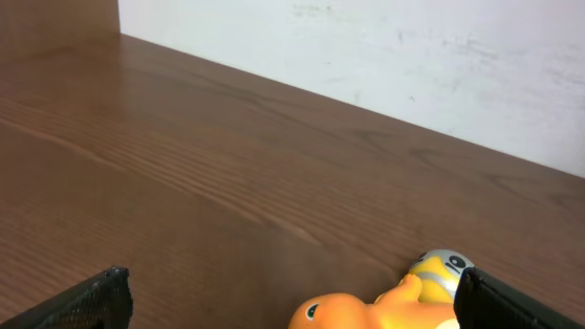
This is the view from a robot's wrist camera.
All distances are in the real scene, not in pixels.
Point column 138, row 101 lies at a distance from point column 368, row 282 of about 15.6 in.
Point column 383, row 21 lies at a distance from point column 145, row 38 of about 18.8 in.
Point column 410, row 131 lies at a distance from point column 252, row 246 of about 15.1 in.
